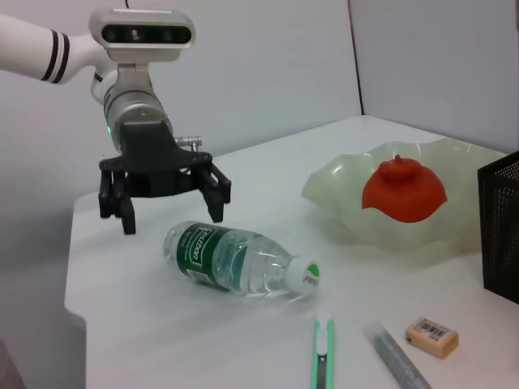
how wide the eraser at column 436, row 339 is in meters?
Roughly 0.022 metres.
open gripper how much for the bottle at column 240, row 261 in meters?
Roughly 0.059 metres.
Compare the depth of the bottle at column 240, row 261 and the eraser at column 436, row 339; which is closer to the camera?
The eraser.
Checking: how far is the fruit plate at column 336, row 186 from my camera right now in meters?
Roughly 0.613 metres.
